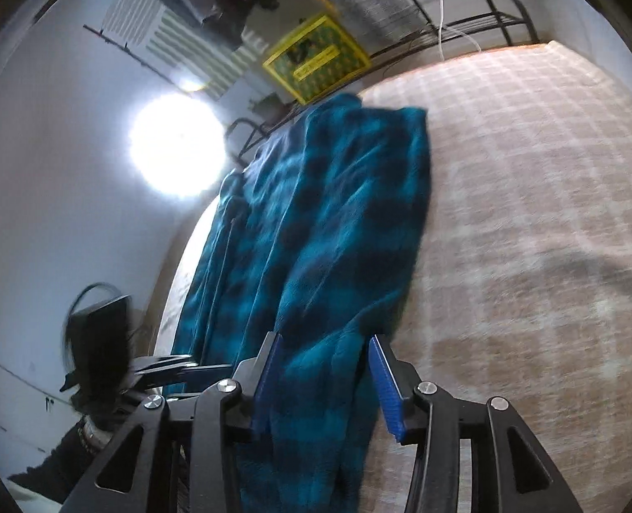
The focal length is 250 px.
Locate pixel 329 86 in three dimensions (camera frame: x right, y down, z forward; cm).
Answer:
(4.6, -65.6, 82.5)

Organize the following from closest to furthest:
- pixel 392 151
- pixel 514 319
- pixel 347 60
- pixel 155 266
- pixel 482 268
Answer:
pixel 514 319, pixel 482 268, pixel 392 151, pixel 347 60, pixel 155 266

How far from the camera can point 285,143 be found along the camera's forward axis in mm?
470

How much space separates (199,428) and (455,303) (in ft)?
0.535

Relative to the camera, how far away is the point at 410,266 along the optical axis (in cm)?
19.0

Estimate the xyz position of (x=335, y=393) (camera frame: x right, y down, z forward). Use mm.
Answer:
(13, 91, 153)

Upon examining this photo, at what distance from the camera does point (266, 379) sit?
0.085 metres

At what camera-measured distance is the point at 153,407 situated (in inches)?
2.29

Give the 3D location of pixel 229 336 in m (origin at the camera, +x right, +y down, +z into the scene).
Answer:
(-0.109, 0.098, 0.296)

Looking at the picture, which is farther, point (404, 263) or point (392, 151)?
point (392, 151)

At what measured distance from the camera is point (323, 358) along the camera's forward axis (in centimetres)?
16.5

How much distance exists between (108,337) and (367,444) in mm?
233

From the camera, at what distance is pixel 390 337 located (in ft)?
0.570

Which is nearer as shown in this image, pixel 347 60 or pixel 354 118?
pixel 354 118

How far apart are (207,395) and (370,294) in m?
0.141

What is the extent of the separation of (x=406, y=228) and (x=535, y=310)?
0.121m

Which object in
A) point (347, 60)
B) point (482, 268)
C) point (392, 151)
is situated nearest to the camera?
point (482, 268)

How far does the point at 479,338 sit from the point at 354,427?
101 millimetres

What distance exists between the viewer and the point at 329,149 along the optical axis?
30.5 cm

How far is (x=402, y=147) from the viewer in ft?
0.785

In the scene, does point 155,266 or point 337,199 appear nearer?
point 337,199

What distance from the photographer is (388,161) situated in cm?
23.2

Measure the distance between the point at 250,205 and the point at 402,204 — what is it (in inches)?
11.59
